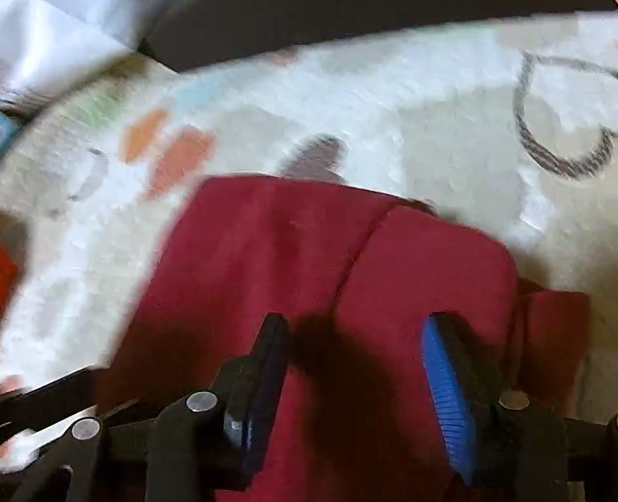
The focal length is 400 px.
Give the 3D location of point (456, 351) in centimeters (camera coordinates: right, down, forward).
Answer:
(3.7, 2.6, 9.6)

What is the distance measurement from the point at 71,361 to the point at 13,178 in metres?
0.393

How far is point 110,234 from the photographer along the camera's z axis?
37.0 centimetres

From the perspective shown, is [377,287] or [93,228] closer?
[377,287]

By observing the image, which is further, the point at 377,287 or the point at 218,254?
the point at 218,254

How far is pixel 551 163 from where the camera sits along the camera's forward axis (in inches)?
7.73

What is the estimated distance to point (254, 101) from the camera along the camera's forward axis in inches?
14.86

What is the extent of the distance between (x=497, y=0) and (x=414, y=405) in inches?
14.66

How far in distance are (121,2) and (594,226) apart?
2.229ft

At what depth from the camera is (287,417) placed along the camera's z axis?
4.80 inches

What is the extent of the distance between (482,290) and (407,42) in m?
0.300

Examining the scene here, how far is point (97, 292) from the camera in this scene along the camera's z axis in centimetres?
33.1

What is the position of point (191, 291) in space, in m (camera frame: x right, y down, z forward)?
(-0.053, 0.018, 0.175)

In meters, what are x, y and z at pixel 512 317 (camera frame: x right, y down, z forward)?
(0.064, 0.022, 0.115)

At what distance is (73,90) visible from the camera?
562mm

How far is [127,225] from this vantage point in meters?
0.364

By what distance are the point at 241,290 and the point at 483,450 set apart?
115 mm

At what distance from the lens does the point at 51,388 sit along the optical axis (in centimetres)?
15.7

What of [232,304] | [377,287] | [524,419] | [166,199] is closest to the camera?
[524,419]

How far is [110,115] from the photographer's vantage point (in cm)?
57.6

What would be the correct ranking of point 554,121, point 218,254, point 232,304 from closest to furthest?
1. point 232,304
2. point 218,254
3. point 554,121

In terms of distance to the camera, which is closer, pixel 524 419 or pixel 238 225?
pixel 524 419

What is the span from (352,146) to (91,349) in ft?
0.879
